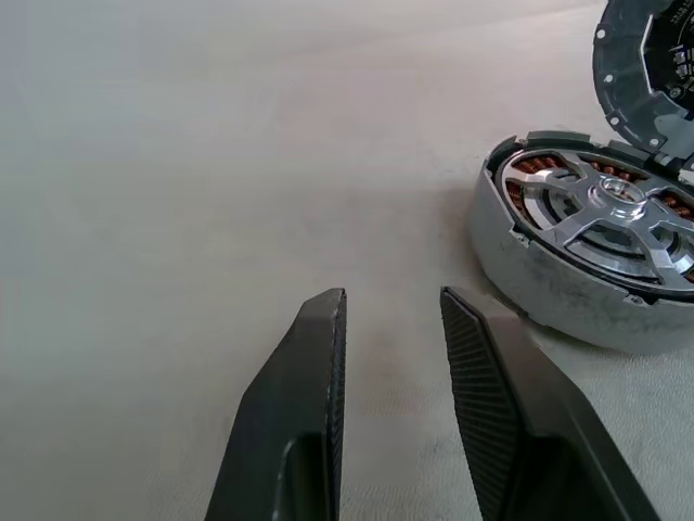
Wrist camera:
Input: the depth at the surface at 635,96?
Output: About 6.4 in.
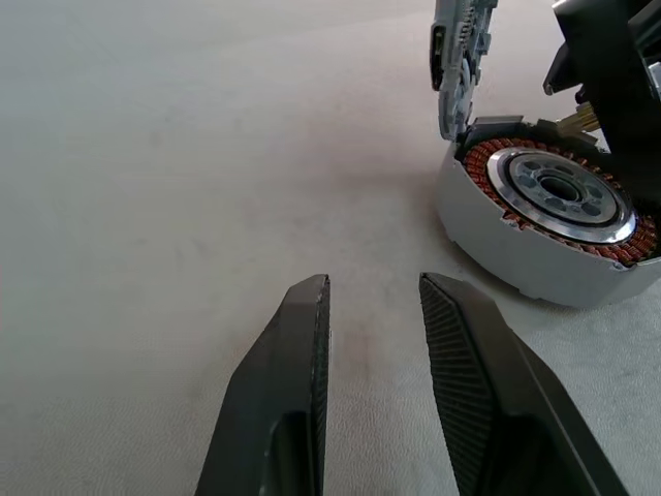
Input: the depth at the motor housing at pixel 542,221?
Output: About 5.6 in.
